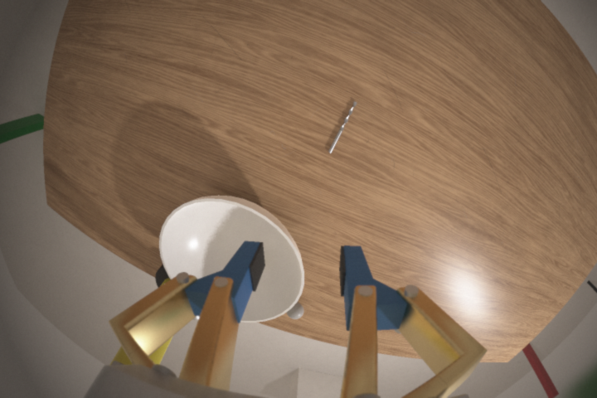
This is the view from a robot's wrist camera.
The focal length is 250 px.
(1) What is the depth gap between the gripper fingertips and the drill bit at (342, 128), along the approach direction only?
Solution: 17.6 cm
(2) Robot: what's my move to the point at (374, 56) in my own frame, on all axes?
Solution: 5.9 cm right; 12.0 cm up; 17.5 cm forward
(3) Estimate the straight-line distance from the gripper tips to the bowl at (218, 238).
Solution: 24.3 cm
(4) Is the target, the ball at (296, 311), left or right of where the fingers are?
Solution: left
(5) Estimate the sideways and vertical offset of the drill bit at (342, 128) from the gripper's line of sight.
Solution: 2.5 cm right; 4.1 cm up
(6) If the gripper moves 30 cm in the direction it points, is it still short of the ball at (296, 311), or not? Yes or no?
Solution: no
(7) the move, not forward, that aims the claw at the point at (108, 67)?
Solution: 28.4 cm left; 15.2 cm up
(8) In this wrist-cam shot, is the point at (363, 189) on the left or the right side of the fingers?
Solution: right
